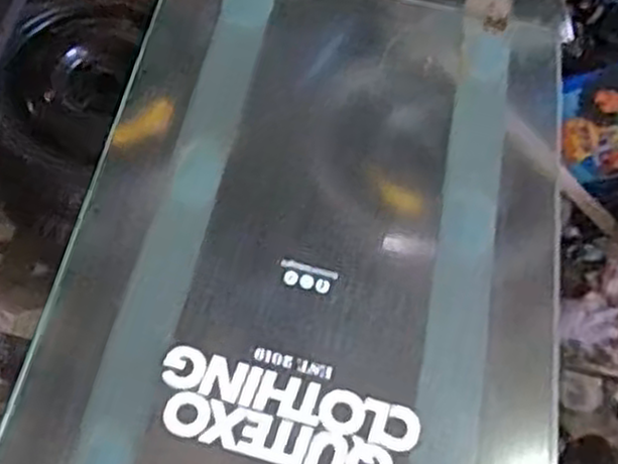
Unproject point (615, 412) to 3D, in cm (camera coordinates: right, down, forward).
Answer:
(57.9, 34.8, 167.5)

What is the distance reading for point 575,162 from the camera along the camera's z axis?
156.4 cm

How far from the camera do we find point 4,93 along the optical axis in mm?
1312

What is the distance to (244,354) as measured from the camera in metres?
0.620

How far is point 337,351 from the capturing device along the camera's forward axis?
25.14 inches

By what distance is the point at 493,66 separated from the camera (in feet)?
2.747

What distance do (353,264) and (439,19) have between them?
0.321 m

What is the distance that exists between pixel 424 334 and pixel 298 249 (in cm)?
12.3

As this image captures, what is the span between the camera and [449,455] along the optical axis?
629 millimetres

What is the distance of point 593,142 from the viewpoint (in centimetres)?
154.5

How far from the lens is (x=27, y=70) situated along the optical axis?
52.11 inches

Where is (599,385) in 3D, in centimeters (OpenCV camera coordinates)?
(55.3, 29.9, 168.2)

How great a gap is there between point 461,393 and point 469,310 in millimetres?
76

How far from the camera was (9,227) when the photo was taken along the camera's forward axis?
1415 millimetres

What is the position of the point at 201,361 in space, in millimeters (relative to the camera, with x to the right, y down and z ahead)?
(-88, 102, 611)
